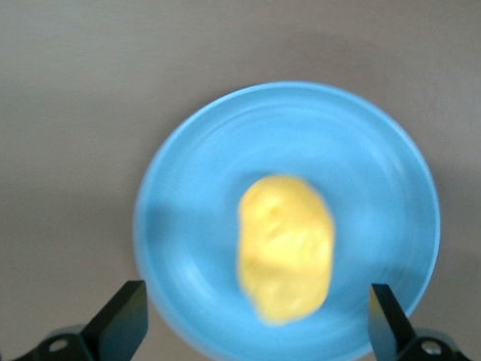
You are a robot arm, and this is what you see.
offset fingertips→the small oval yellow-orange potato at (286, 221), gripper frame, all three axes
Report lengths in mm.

right: 12 mm, up: 13 mm, forward: 63 mm

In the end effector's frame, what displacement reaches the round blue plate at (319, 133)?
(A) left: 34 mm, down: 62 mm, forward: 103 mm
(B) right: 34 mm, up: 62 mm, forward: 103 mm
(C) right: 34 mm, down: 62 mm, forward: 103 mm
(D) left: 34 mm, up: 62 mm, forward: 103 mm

B

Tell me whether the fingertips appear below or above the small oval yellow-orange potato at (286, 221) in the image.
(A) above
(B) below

B

